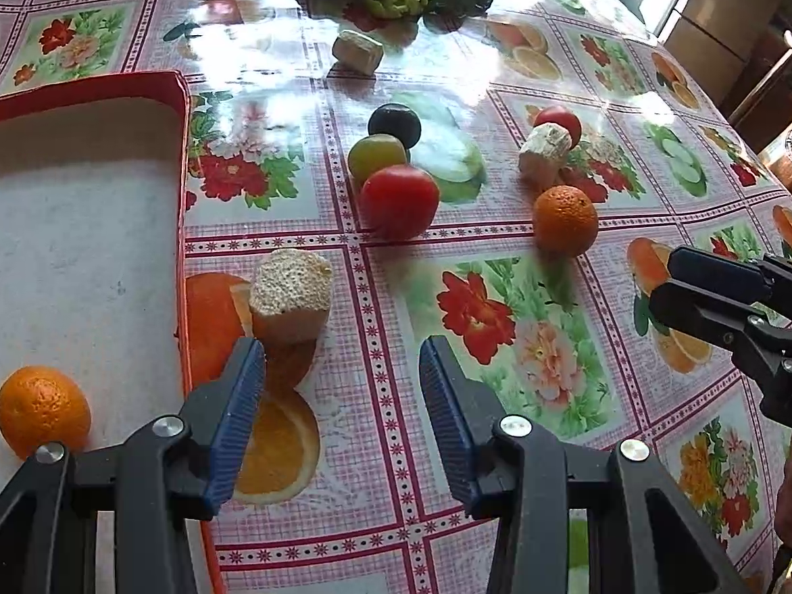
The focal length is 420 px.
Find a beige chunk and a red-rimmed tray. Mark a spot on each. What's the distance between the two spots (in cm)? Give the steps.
Beige chunk: at (292, 288), depth ≈ 13.2 cm
Red-rimmed tray: at (17, 228), depth ≈ 15.5 cm
Offset in the image plane ≈ 14.0 cm
Depth offset = 15.5 - 13.2 = 2.3 cm
Straight-line distance = √(offset in the image plane² + depth offset²) = √(14.0² + 2.3²) = 14.2 cm
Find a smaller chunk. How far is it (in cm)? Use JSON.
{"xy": [547, 145], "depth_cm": 20.5}
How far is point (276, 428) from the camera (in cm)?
13.3
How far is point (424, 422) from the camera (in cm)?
14.1
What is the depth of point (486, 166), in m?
0.22
